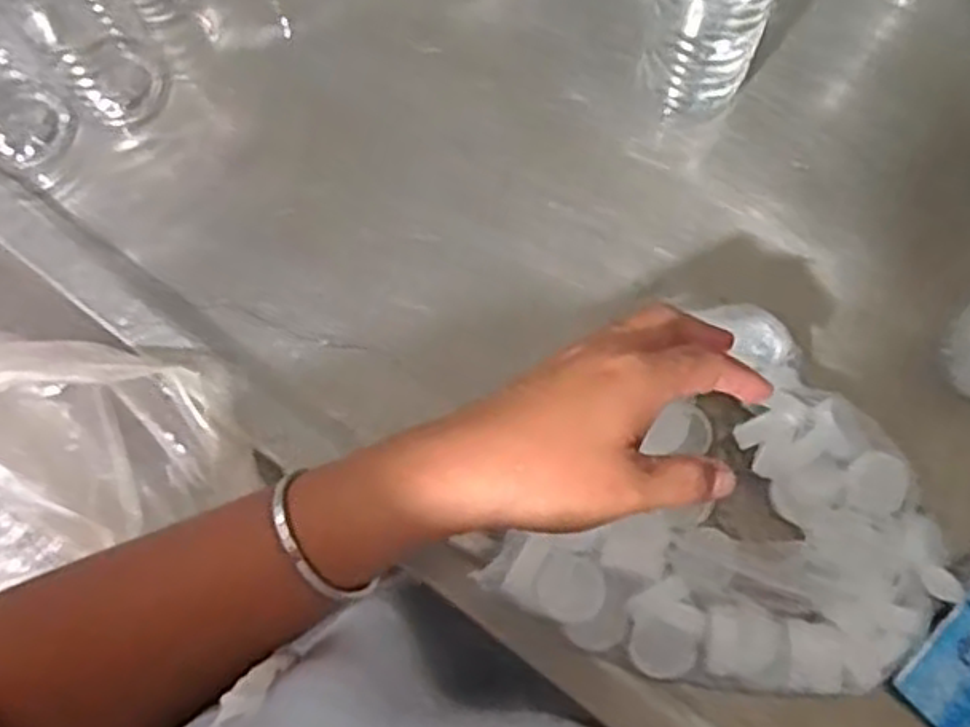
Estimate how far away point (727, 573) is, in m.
0.456
